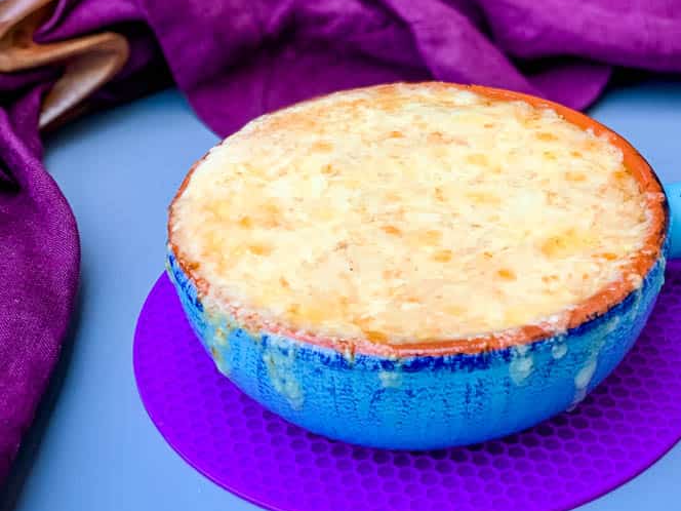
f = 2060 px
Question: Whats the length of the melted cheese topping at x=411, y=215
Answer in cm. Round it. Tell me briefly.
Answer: It's about 16 cm long.

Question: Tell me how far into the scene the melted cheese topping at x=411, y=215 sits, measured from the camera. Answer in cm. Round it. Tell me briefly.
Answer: About 68 cm from the camera.

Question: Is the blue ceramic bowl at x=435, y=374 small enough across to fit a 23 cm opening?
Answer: Yes.

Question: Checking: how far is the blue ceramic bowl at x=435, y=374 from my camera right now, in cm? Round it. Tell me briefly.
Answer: That's 62 cm.

